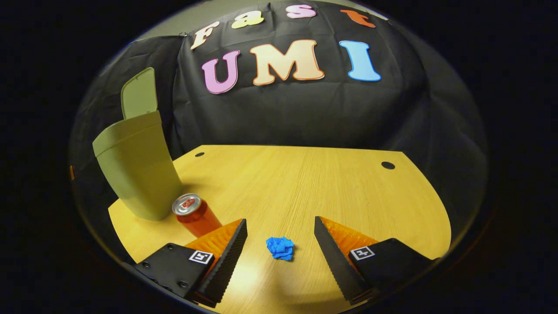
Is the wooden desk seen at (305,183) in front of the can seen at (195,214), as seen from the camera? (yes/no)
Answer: No
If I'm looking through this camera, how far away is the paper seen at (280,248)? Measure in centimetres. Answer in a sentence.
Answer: The paper seen at (280,248) has a depth from the camera of 18.1 cm.
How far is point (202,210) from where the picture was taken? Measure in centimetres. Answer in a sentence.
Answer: Seen from the camera, point (202,210) lies at a depth of 16.8 cm.
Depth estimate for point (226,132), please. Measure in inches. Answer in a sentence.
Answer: The z-distance from the camera to point (226,132) is 30.3 in.
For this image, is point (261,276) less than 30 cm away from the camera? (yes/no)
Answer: Yes
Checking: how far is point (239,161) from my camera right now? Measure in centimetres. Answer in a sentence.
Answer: The camera is separated from point (239,161) by 51.5 cm.
